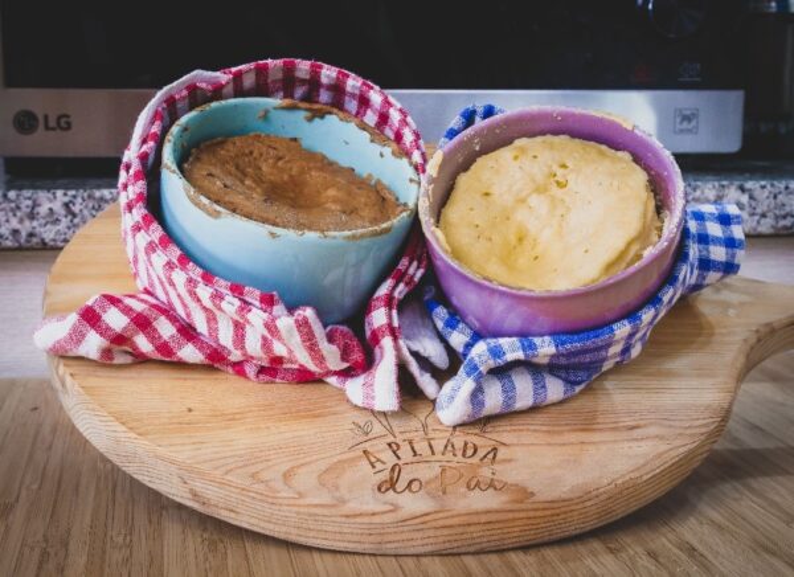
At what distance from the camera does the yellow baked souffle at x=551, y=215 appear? Somewhere near 600 mm.
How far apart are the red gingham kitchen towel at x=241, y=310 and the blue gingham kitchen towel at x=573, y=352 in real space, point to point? Straight line: 142 mm.
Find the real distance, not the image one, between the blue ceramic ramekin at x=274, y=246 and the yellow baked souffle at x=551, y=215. Close to 126 mm.
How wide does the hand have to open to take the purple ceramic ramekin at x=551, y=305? 114 mm or so.
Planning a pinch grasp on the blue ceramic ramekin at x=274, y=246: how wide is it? Around 110 mm, I'd say.
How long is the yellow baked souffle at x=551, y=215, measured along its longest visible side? I'd guess 96 mm.
